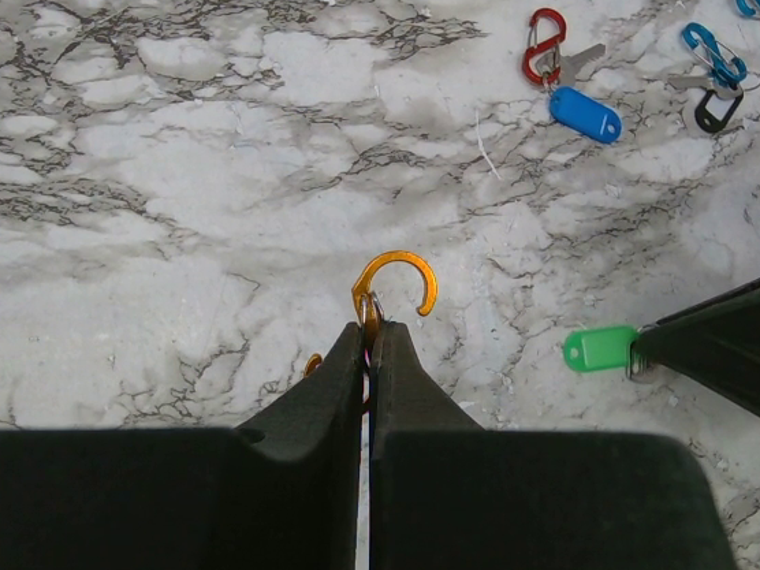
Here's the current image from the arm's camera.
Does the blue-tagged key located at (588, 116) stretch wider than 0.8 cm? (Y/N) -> Y
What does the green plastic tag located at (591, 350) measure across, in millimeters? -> 23 mm
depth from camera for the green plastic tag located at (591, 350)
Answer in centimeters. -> I'd say 28.6 cm.
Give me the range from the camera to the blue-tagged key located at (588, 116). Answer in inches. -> It's roughly 12.3 in from the lens.
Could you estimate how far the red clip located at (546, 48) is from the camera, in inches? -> 12.3 in, roughly.
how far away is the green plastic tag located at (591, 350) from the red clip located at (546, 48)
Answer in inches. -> roughly 6.9 in
